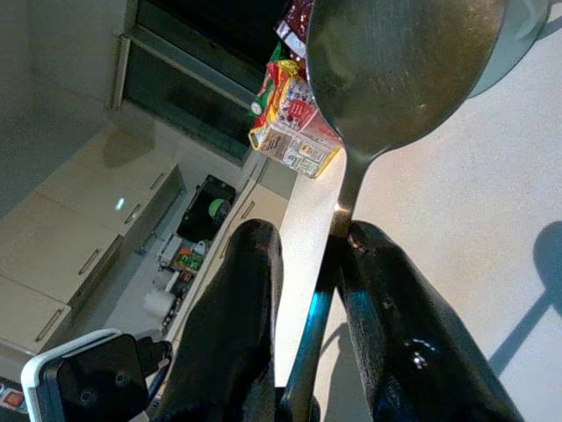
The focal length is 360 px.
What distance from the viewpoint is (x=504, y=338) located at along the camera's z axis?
0.463 ft

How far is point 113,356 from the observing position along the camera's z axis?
17.9 cm

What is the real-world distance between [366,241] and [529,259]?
4.04 inches

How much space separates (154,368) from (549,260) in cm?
19.4

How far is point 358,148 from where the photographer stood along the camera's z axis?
0.108 meters

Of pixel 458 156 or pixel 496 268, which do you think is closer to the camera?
pixel 496 268

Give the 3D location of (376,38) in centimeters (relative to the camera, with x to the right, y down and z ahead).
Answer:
(2.7, -4.9, 10.1)

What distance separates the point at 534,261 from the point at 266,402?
0.135 m

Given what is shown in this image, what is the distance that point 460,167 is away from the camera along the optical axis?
23.0 cm

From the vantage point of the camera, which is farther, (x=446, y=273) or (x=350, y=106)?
(x=446, y=273)

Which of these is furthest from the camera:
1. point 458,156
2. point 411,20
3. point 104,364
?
point 458,156

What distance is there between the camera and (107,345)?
0.178 metres

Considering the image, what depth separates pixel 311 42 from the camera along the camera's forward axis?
10.5 centimetres

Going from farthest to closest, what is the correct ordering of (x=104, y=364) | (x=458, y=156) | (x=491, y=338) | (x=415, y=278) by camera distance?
(x=458, y=156), (x=104, y=364), (x=491, y=338), (x=415, y=278)

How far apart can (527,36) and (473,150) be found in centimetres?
7.9

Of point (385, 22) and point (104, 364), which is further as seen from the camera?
point (104, 364)

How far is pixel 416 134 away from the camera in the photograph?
105 millimetres

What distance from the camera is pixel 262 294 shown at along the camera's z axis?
0.219 feet

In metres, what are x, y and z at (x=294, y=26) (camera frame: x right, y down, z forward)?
(0.017, -0.234, 0.458)

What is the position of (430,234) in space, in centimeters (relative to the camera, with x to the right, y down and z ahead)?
(9.3, 1.6, 22.2)

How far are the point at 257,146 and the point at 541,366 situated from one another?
52.1 centimetres

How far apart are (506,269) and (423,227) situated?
0.078m

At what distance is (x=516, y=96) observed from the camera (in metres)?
0.215
